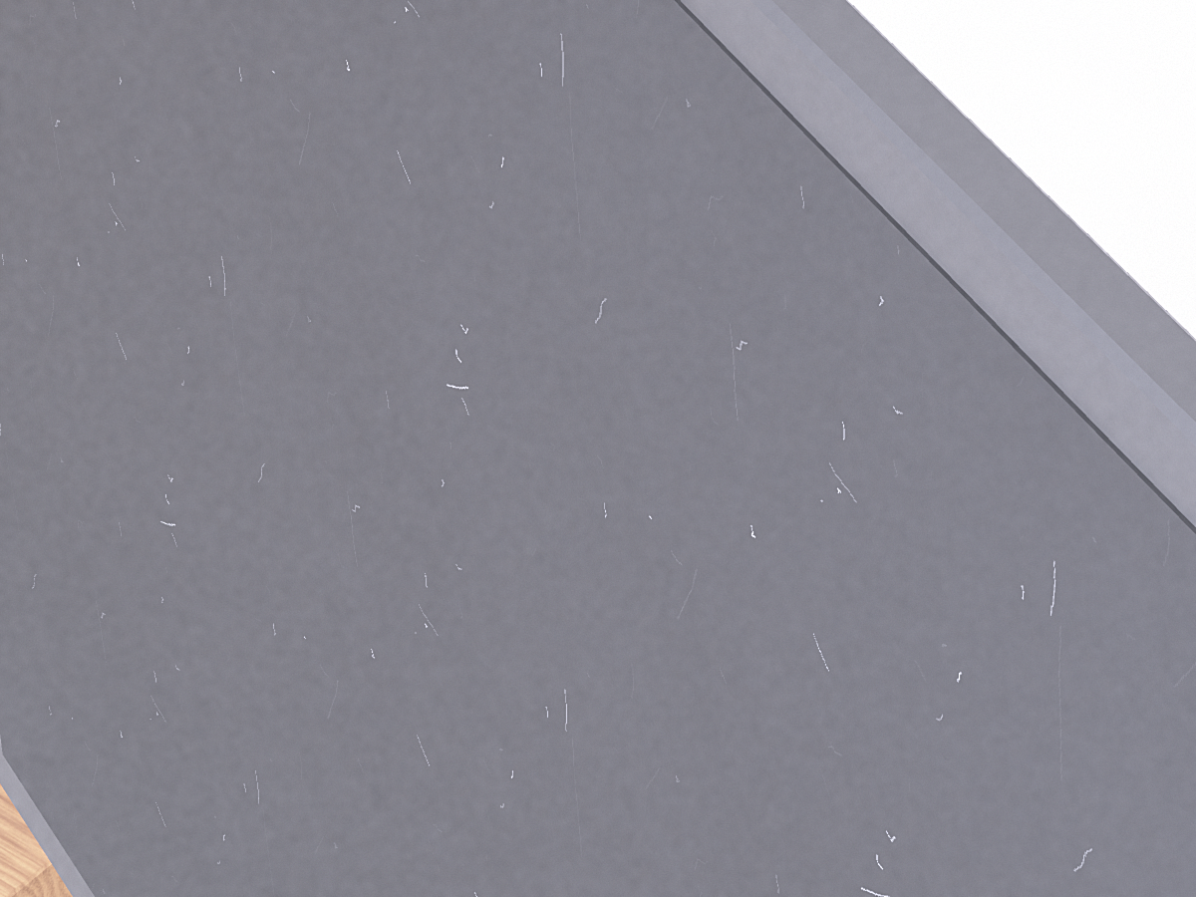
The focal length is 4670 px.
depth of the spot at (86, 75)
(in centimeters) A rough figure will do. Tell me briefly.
Somewhere near 62 cm.
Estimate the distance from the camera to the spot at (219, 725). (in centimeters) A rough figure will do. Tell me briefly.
It's 66 cm away.
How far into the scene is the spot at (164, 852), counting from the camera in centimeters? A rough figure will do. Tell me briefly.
About 71 cm from the camera.
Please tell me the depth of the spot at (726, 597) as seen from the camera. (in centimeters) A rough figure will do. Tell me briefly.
The depth is 48 cm.
